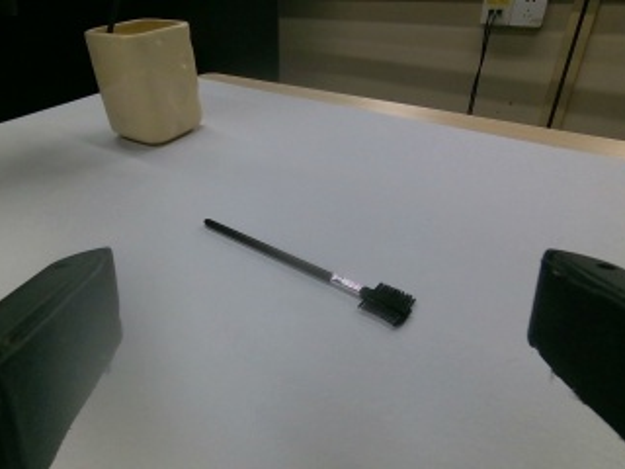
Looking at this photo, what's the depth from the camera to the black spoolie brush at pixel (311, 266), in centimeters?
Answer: 26.5 centimeters
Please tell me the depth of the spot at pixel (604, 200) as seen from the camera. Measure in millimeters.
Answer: 324 millimeters
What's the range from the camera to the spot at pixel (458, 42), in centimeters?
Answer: 139.7 centimeters
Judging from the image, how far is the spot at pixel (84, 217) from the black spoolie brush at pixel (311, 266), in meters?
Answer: 0.192 meters
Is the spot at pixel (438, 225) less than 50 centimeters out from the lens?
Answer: yes
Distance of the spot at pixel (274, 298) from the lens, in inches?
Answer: 9.7 inches
